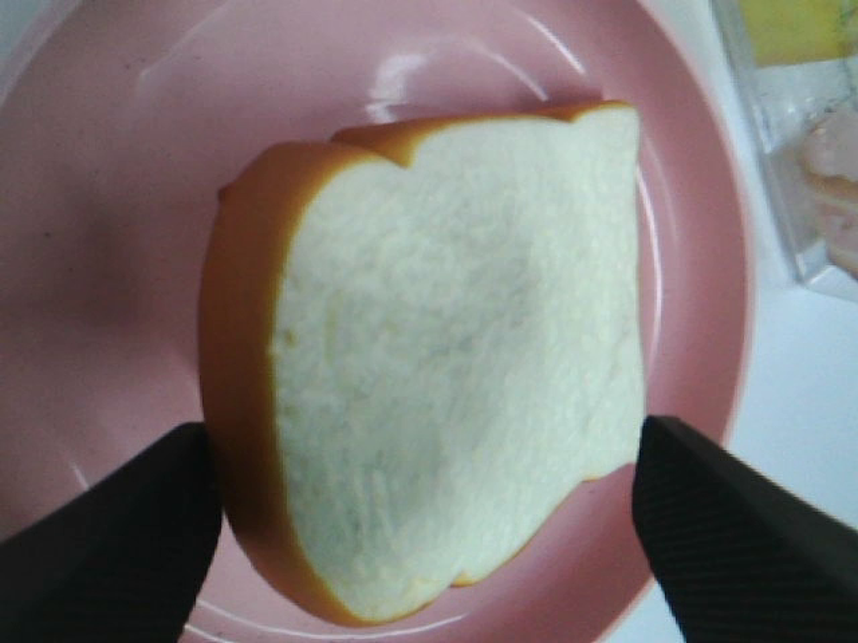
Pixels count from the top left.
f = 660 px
[request] Are your fingers closer to the bread slice seen at column 421, row 369 or the plate seen at column 144, row 103?
[reply] the bread slice
